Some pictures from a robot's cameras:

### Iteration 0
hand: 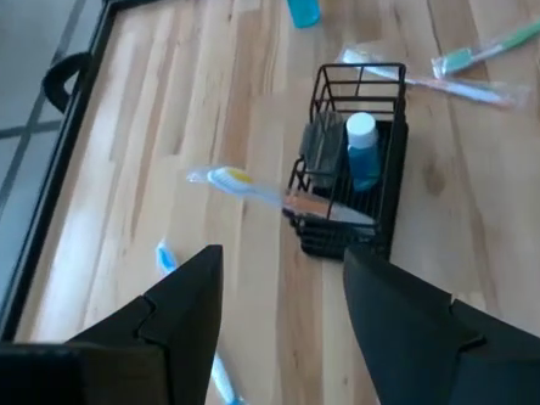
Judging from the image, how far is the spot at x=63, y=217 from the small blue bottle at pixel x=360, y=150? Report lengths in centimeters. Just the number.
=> 39.2
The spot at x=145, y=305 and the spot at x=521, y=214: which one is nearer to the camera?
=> spot at x=145, y=305
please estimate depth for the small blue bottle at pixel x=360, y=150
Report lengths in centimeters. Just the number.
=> 33.6

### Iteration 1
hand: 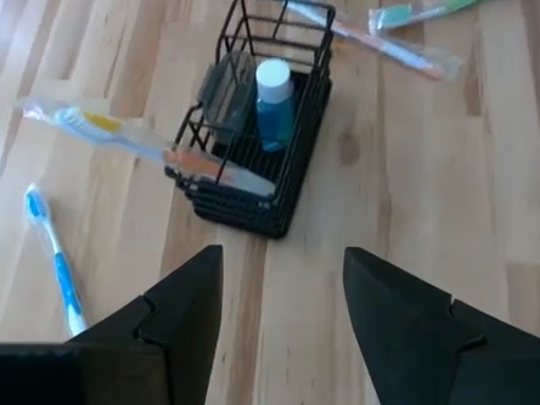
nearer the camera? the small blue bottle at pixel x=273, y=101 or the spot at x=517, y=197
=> small blue bottle at pixel x=273, y=101

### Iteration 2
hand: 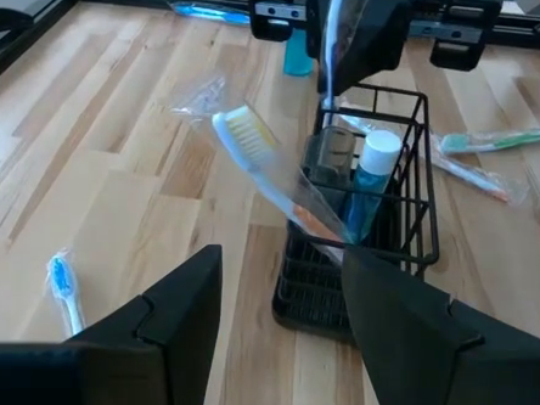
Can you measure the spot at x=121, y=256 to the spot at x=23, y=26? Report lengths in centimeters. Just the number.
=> 38.0
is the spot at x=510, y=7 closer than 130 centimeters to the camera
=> Yes.
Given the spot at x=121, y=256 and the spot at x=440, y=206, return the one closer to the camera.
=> spot at x=121, y=256
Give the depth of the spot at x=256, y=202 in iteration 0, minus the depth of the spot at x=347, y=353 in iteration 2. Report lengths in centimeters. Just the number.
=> 17.3
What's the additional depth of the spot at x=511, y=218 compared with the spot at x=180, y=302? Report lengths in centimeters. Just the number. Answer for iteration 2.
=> 28.7

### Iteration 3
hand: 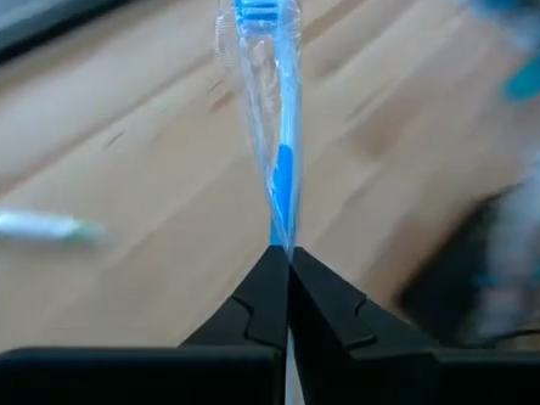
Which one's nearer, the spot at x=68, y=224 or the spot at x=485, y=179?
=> spot at x=68, y=224
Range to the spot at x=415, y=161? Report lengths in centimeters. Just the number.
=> 38.0

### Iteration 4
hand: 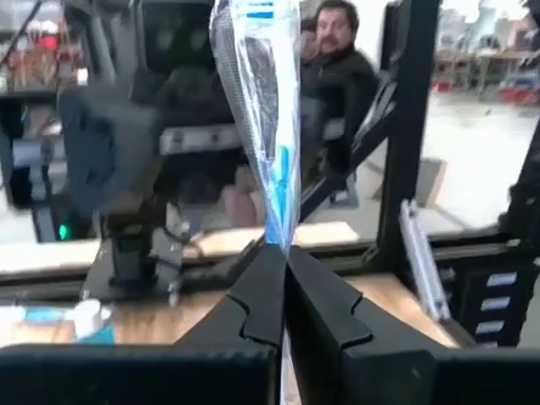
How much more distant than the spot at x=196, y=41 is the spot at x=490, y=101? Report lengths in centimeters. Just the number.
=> 448.7
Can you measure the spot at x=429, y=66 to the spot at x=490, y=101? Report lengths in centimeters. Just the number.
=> 494.2
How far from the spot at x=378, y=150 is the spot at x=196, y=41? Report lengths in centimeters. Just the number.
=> 37.7
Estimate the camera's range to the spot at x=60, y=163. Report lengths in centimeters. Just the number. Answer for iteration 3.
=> 27.7
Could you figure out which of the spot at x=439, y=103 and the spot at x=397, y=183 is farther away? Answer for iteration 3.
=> spot at x=439, y=103

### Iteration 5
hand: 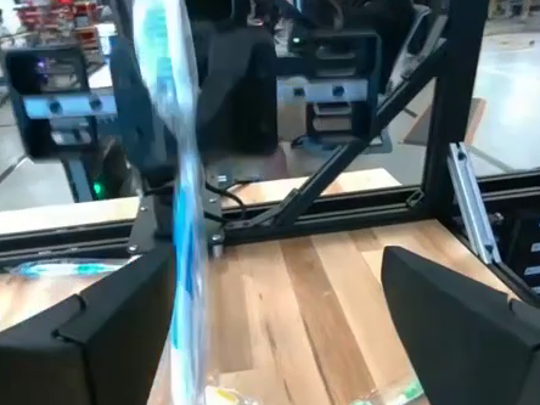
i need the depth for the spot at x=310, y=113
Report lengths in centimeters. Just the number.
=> 21.2
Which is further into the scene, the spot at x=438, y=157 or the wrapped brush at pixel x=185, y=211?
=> spot at x=438, y=157
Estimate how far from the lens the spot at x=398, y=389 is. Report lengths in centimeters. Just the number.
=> 32.7
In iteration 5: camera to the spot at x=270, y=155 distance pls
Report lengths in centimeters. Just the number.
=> 19.3
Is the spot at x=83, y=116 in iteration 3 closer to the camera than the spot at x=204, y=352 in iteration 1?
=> No.
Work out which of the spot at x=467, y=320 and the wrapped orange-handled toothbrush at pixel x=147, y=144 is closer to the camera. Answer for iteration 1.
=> spot at x=467, y=320
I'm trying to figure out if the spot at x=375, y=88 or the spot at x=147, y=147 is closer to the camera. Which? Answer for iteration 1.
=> spot at x=147, y=147
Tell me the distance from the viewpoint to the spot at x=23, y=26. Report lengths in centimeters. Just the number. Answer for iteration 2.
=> 47.9
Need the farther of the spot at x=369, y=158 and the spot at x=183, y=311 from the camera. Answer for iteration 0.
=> spot at x=369, y=158
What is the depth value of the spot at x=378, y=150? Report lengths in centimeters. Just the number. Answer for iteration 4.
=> 53.9
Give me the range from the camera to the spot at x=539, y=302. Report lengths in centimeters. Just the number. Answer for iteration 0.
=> 31.9
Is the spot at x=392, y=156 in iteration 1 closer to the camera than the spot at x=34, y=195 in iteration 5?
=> Yes.
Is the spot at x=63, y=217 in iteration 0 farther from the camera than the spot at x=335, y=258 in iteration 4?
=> No.
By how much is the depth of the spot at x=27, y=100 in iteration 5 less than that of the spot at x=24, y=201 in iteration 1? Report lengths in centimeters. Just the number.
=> 15.4
